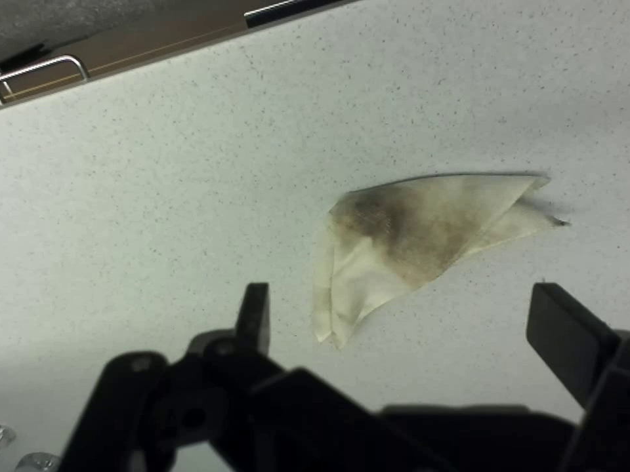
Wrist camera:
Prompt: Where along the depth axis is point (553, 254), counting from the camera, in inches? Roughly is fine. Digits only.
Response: 19

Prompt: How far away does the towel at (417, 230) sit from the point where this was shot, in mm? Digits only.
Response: 408

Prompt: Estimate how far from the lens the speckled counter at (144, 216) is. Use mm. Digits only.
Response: 448

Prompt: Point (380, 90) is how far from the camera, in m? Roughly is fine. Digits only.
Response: 0.38

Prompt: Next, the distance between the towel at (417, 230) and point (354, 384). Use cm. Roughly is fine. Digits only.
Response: 25

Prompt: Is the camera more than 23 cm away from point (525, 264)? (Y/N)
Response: Y.

